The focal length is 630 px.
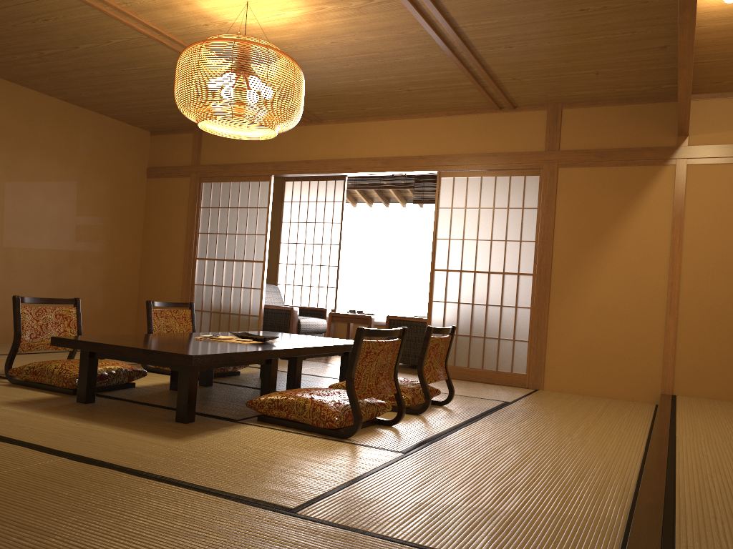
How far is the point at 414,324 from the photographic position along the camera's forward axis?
6416mm

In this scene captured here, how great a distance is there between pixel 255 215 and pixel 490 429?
7.71 m

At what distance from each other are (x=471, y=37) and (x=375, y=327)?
4.41 metres

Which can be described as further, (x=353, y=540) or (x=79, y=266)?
(x=79, y=266)

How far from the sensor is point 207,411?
11.5ft

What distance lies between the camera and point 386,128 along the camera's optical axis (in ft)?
20.6

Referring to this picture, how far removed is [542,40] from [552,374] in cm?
272

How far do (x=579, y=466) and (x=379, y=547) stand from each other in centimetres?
143

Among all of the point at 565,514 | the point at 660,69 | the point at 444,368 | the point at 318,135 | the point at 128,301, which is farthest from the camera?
the point at 128,301

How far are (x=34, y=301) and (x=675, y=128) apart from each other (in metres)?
4.95

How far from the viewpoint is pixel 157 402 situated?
364cm

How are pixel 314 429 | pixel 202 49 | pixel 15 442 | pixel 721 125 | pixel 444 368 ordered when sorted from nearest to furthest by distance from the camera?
1. pixel 15 442
2. pixel 314 429
3. pixel 202 49
4. pixel 444 368
5. pixel 721 125

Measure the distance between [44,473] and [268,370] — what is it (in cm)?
169

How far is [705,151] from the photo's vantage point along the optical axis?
501cm

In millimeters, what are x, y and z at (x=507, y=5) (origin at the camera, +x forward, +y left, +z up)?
(3806, -844, 1692)

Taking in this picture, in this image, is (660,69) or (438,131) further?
(438,131)

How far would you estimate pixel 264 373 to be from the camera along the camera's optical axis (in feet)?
12.5

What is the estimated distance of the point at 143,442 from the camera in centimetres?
273

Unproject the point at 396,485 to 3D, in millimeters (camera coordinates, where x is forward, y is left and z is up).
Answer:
(2360, -113, -737)

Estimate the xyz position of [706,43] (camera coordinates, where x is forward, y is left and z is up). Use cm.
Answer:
(413, -221, 159)

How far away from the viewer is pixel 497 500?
2260 millimetres

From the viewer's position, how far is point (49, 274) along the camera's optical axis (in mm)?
6541
